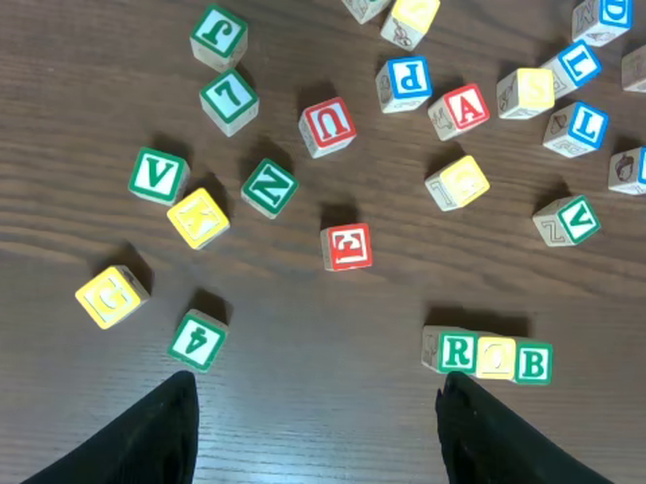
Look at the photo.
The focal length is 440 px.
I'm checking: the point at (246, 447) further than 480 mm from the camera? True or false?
False.

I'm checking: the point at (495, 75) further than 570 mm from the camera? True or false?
False.

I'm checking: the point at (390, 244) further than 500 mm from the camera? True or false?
False.

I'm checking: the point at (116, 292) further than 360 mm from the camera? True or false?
False.

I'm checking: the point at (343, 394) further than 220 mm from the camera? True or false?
True.

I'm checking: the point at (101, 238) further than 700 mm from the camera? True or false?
False.

